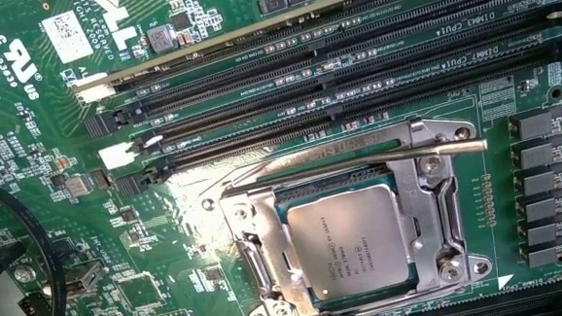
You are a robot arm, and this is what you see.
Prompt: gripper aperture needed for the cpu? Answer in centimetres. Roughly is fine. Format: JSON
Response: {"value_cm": 4}

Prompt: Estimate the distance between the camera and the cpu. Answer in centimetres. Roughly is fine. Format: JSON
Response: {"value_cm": 14}

